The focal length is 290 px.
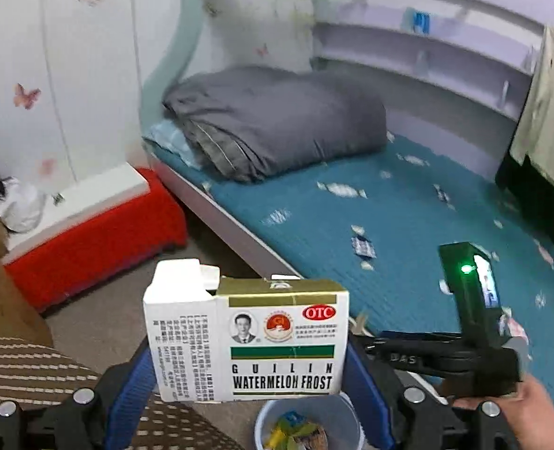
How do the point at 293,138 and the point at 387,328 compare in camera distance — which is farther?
the point at 293,138

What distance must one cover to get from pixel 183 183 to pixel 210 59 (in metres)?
0.72

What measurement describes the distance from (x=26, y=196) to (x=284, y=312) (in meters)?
1.24

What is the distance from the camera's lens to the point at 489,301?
163mm

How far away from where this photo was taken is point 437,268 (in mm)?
691

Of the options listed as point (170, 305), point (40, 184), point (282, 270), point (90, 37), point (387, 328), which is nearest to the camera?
point (170, 305)

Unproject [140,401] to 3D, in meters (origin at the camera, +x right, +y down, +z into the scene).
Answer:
(-0.046, 0.060, 0.077)

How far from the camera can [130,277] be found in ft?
3.85

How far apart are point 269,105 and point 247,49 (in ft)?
2.28

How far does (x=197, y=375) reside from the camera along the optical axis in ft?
0.32

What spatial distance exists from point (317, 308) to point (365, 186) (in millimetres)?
981

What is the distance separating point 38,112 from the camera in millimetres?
839

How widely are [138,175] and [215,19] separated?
2.922 feet

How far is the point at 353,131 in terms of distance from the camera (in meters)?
1.13

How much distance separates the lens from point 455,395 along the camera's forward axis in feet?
0.47

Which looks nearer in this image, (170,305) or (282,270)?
(170,305)

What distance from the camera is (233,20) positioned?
1231 millimetres

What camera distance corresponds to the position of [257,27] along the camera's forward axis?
133.4 cm

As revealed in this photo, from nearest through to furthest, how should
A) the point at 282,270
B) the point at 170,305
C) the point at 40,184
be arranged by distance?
the point at 170,305, the point at 282,270, the point at 40,184

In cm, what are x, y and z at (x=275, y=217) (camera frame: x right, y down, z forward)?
(-0.5, -2.1, 83.4)

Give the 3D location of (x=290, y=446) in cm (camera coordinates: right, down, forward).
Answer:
(5.5, 60.6, 62.7)

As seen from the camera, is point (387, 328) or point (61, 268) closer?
point (387, 328)

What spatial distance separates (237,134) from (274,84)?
38.5 cm
